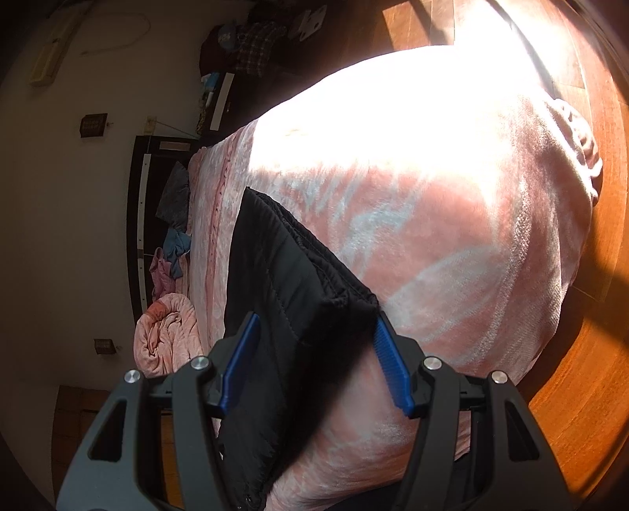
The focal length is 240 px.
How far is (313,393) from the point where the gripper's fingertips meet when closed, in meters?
0.07

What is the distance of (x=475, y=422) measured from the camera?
0.06 m

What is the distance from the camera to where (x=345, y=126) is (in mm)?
158

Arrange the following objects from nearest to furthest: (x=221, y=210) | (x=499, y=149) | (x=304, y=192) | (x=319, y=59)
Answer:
(x=499, y=149)
(x=304, y=192)
(x=221, y=210)
(x=319, y=59)

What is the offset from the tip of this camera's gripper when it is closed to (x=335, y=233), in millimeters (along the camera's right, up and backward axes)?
(12, 52, -22)

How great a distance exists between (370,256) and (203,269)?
0.76 metres

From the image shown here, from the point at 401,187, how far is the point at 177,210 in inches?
69.57

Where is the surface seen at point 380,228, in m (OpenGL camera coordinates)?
(0.034, 0.015, -0.121)

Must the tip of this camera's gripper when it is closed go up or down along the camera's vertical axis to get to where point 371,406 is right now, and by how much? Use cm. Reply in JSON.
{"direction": "down", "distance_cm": 5.1}

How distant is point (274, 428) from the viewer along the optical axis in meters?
0.15

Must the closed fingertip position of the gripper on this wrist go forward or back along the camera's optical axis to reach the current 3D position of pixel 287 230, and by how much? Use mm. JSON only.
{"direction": "forward", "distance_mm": 36}

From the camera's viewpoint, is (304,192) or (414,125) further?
(304,192)

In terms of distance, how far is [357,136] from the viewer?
0.15 meters

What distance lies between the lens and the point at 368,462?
127 millimetres

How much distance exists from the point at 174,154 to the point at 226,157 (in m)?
1.44

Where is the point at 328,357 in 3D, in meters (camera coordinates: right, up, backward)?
(0.008, -0.064, -0.144)

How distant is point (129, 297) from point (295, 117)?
7.927 ft

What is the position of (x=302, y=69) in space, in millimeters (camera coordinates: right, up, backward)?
(-88, 1223, -1218)

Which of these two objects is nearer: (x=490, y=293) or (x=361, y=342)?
(x=490, y=293)

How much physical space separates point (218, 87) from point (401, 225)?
72.38 inches

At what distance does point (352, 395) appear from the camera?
0.13 m

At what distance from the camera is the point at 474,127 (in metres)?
0.09

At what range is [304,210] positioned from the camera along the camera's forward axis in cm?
18.9

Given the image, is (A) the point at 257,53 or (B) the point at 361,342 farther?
(A) the point at 257,53

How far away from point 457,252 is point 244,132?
490mm

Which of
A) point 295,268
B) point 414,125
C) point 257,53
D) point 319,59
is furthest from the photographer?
point 257,53

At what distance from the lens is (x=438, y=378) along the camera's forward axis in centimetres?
6.7
